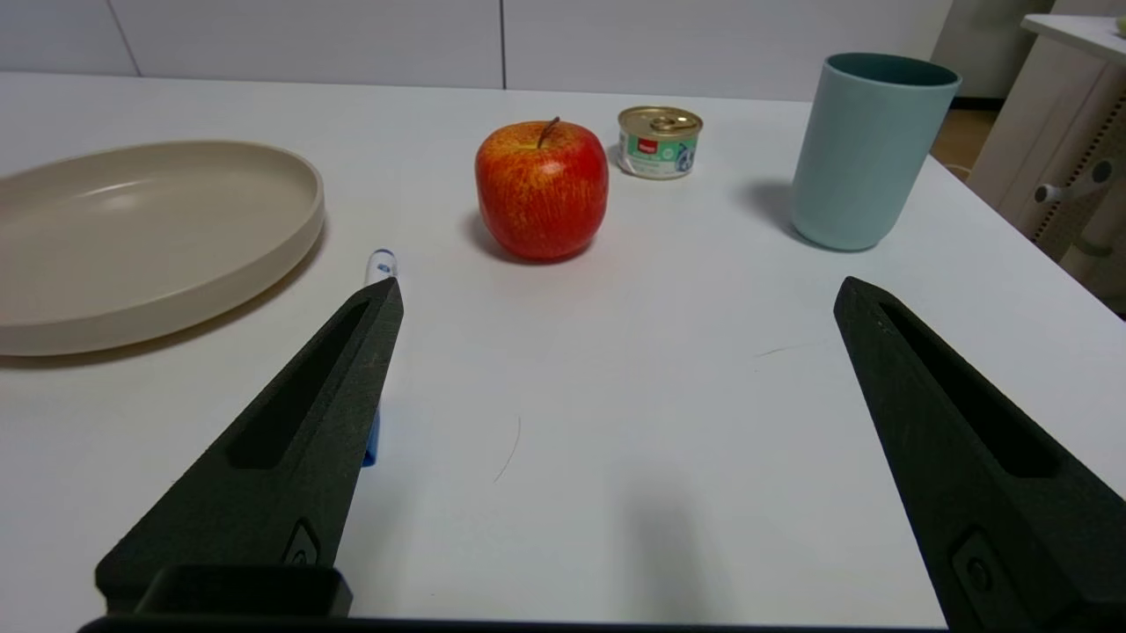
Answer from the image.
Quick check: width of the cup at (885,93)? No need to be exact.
7 cm

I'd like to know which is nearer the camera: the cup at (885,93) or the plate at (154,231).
The cup

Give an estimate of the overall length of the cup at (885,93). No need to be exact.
12 cm

